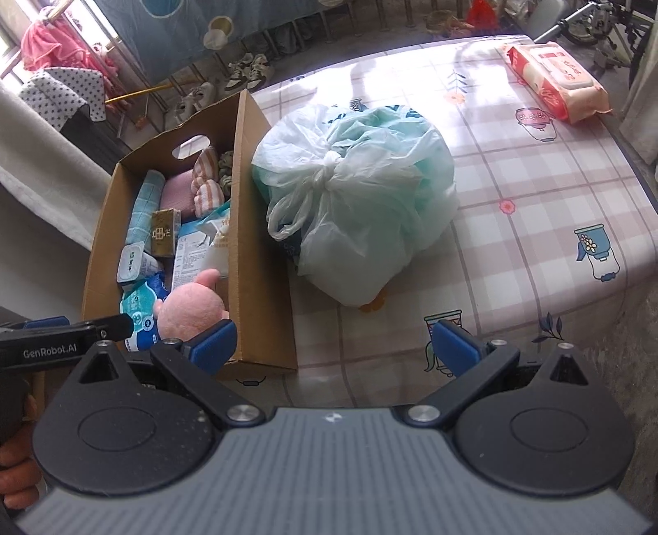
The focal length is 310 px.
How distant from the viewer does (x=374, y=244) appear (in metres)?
0.28

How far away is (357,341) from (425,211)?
0.16 meters

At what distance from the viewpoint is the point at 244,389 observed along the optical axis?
1.074 feet

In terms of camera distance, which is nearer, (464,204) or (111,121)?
(464,204)

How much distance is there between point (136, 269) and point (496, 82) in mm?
670

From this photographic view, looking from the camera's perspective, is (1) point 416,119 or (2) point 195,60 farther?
(2) point 195,60

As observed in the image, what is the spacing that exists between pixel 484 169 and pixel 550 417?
0.39 metres

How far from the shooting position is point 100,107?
2.974 feet

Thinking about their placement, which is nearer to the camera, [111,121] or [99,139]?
[99,139]

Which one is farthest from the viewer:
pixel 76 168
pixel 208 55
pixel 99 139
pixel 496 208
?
pixel 208 55

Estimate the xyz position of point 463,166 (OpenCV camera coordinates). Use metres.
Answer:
(0.178, -0.118, 0.382)

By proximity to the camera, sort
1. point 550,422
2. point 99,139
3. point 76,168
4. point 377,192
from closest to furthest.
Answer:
point 550,422 → point 377,192 → point 76,168 → point 99,139

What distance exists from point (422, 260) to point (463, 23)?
53.11 inches

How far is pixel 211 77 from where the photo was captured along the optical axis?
1.40 meters

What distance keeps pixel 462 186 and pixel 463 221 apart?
52 millimetres

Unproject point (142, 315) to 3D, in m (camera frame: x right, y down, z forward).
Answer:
(-0.269, 0.087, 0.364)

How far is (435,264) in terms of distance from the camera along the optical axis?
1.107ft

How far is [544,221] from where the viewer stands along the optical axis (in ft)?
1.07

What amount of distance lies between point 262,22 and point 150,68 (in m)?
0.66

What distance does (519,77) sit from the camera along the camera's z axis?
1.383 feet

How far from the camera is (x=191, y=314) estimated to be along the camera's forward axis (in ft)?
1.05

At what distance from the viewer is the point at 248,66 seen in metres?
1.27

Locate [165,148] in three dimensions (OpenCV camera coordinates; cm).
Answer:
(-30.1, -18.6, 46.5)
